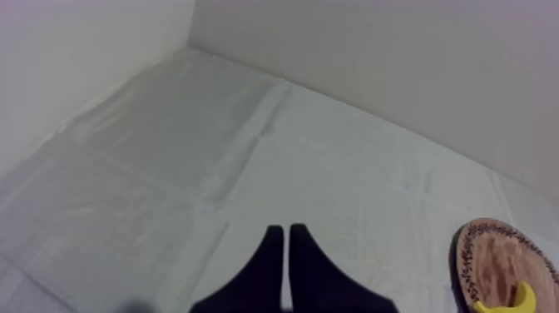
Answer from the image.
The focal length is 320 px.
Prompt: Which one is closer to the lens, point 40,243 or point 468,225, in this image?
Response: Point 40,243.

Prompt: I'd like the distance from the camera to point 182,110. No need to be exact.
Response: Roughly 49 cm.

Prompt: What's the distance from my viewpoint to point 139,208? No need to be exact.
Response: Roughly 33 cm.

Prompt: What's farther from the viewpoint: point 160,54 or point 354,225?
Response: Point 160,54.

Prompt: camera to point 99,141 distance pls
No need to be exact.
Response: Roughly 39 cm.

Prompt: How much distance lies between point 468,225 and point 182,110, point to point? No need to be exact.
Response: Roughly 50 cm.

